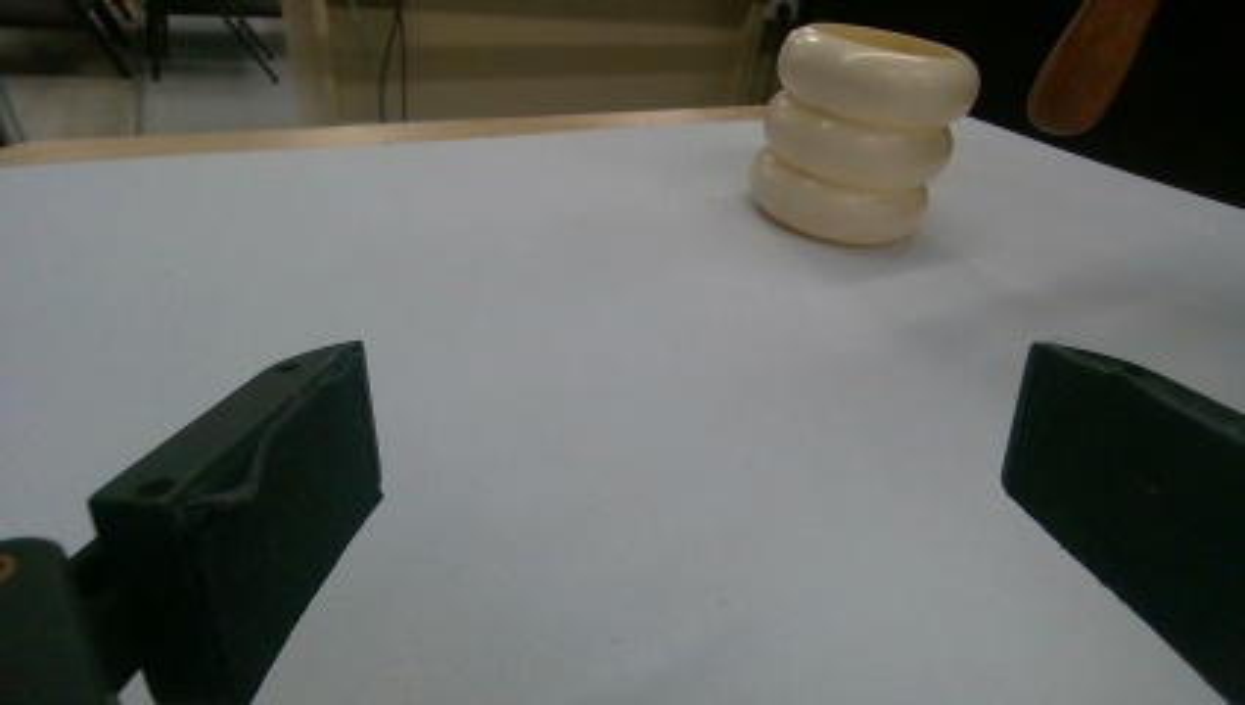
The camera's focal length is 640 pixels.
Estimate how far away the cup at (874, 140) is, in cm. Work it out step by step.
Physical size ≈ 10.0 cm
Edges: (764, 111), (946, 159)
Size in the image = sqrt((946 - 764)^2 + (159 - 111)^2) = 188 px
Distance = focal length * physical size / size in the image = 640 * 10.0 / 188 = 34.0 cm
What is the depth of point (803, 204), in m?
0.350
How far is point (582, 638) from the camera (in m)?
0.155
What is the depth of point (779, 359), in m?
0.263
